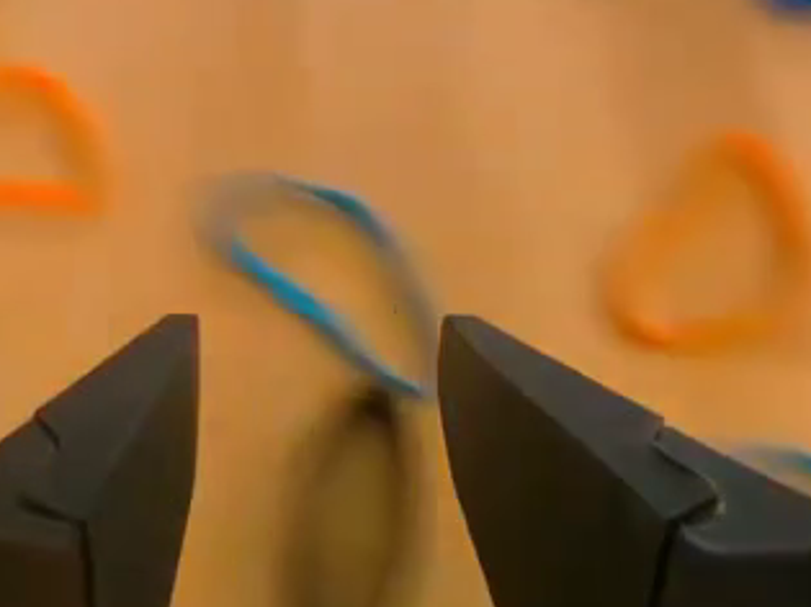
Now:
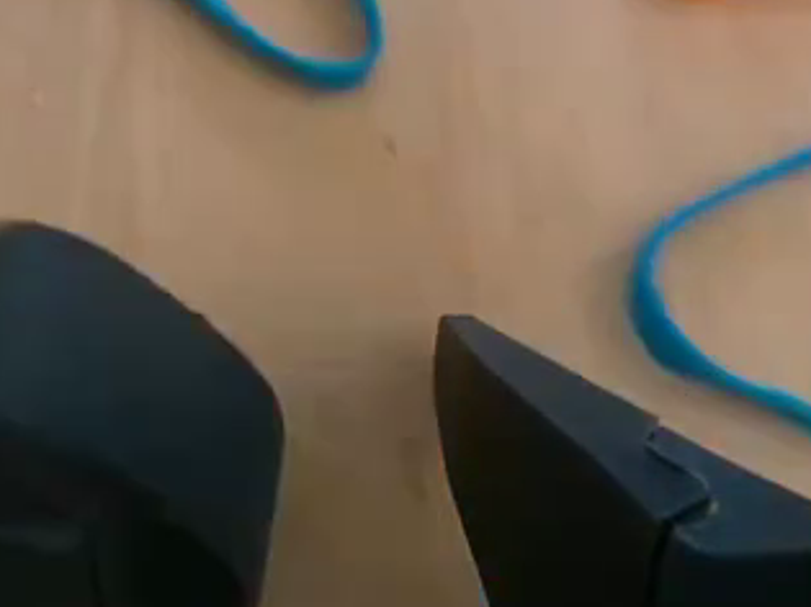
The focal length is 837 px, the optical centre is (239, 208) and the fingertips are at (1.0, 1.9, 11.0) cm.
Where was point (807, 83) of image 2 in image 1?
[727, 414]
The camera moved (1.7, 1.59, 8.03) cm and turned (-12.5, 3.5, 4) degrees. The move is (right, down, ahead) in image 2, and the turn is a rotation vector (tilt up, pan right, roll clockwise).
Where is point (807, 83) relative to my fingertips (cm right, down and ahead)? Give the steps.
In image 1: (727, 414)
Lens distortion: small
Corrected for the turn = (727, 414) rotated by (12.5, -3.5, -4) degrees = (656, 193)
Parallax in x = 656 - 807 = -151 px
Pixels from centre = 656 - 239 = 417 px
Depth = (focal length · move right - pixels from centre · move ahead) / parallax = (837 · 1.7 - 417 · 8.03) / (-151) = (1422.9 - 3348.51) / (-151) = -1925.61 / (-151) = 12.8 cm
Right of the camera = (x - centre x) · depth / focal length = (807 - 239) · 12.8 / 837 = 8.7 cm
Down from the camera = (y - centre y) · depth / focal length = (83 - 208) · 12.8 / 837 = -1.9 cm
From the fingertips = (right, down, depth) - fingertips = (8.7, -1.9, 12.8) - (1.0, 1.9, 11.0) = (7.7, -3.8, 1.8) cm
Would closing now pinch that exact spot? no
